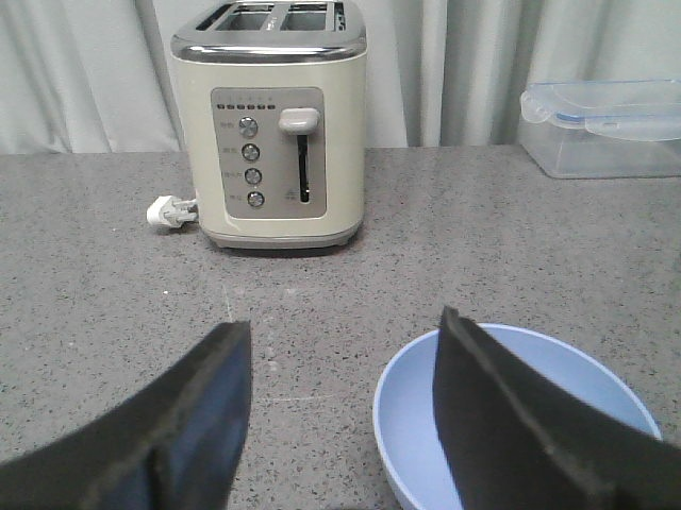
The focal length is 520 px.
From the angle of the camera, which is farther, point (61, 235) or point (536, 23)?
point (536, 23)

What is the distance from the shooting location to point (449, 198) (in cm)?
55.8

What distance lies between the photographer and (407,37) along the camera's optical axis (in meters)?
0.616

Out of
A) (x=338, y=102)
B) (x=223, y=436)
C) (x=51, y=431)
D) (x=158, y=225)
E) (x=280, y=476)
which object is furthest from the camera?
(x=158, y=225)

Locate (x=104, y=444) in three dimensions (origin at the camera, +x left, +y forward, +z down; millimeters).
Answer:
(31, 69, 28)

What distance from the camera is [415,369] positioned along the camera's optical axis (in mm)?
295

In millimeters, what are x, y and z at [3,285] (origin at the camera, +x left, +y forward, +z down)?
(279, 434, 44)

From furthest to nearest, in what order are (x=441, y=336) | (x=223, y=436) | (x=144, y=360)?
(x=144, y=360), (x=441, y=336), (x=223, y=436)

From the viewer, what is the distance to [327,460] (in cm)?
29.6

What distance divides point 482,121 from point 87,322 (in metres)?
0.512

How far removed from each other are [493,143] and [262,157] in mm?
405

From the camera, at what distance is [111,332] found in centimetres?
38.6

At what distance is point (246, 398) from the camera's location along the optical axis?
11.0 cm

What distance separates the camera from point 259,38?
383 millimetres

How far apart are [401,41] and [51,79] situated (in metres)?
0.416

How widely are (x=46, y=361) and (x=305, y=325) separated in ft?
0.587

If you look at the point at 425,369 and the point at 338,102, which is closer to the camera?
the point at 425,369

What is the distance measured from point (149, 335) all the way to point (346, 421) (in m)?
0.162

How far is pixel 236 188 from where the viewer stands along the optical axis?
16.60 inches

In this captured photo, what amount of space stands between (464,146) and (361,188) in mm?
278

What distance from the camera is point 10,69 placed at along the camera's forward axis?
2.020 ft

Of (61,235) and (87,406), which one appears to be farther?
(61,235)

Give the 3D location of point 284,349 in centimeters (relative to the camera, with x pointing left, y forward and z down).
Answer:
(4.0, 36.9, 8.3)
